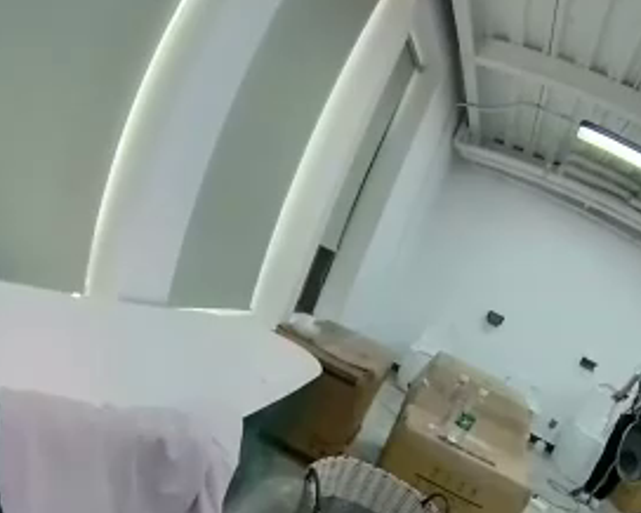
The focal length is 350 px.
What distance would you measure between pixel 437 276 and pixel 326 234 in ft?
5.628

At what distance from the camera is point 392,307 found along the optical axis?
3.767 meters

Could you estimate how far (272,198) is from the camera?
1860mm

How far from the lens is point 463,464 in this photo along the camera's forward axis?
98.6cm

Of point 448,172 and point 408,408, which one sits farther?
point 448,172

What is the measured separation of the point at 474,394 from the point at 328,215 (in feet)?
3.975

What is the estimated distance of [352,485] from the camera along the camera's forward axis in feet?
2.711

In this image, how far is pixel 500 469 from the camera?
984 mm

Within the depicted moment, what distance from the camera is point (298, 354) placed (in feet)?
4.036

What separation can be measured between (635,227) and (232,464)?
3.934 metres

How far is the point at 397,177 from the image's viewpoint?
2688mm

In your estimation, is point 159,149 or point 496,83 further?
point 496,83

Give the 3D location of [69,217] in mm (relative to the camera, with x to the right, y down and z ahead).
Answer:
(-751, -164, 1014)

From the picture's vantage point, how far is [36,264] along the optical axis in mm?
938

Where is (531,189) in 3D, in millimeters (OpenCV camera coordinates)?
(2135, -814, 3507)

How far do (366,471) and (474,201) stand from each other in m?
3.453

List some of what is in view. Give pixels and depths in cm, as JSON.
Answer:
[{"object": "cloth", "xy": [109, 485], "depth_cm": 29.3}]

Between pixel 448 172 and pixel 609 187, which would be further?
pixel 448 172
